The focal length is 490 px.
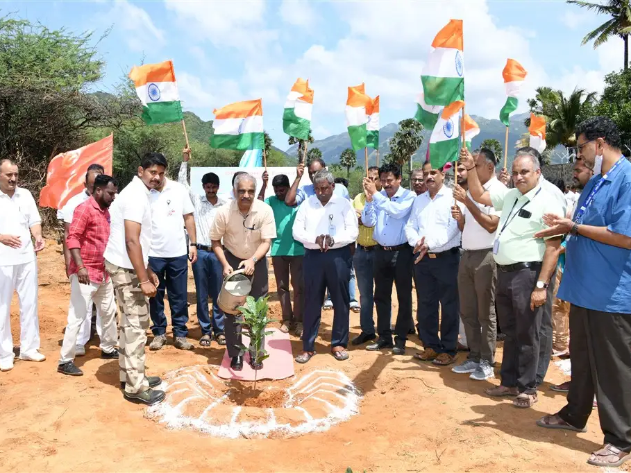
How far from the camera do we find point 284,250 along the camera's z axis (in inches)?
270

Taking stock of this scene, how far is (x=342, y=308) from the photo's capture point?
5.79m

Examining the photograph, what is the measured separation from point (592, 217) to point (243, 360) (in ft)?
12.2

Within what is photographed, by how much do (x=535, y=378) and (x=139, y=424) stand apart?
345 cm

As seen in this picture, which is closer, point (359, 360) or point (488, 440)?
point (488, 440)

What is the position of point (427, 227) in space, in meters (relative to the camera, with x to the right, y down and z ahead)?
(1.25, -0.11, 5.48)

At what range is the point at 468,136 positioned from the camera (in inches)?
329

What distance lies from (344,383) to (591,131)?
10.5 feet

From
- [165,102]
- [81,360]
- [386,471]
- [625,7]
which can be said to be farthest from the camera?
[625,7]

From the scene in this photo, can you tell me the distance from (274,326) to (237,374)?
1.90 meters

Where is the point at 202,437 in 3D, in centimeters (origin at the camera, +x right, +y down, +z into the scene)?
(-90, 160, 388)

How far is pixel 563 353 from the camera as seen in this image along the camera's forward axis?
584 cm

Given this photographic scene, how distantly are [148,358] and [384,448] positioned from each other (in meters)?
3.15

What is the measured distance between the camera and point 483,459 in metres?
3.40

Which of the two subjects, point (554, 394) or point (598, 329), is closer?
point (598, 329)

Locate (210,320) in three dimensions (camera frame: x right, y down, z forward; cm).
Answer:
(-150, 121, 699)

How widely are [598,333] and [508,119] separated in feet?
14.3

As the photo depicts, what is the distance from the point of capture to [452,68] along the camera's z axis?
469 cm

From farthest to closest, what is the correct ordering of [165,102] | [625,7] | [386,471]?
[625,7], [165,102], [386,471]

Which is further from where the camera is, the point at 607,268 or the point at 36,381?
the point at 36,381

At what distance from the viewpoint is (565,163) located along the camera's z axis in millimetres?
24389

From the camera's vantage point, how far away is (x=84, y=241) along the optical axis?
520 cm

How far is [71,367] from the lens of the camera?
200 inches
